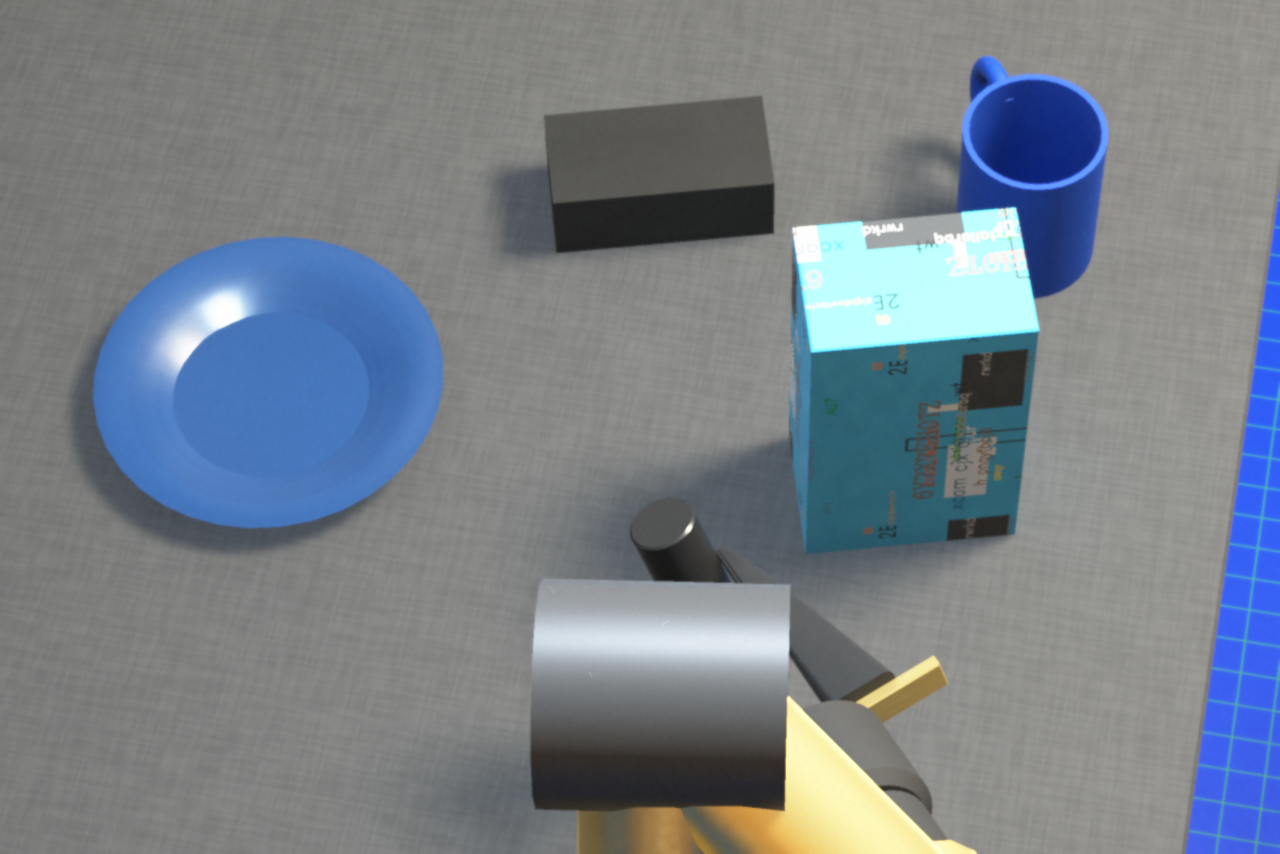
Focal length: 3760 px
Input: the depth at the block seen at 660,174?
(A) 3 feet
(B) 6 feet
Output: B
Input: Compute the norm of the vector from the box seen at 910,379 to the plate seen at 268,382.
Output: 1 foot
Input: Estimate how far the surface at 349,457 lies from the surface at 772,138 in the physical scene.
Output: 1 foot
Input: Would the mug seen at 1035,150 be more than 4.2 feet from the camera in this shot?
(A) No
(B) Yes
Output: B
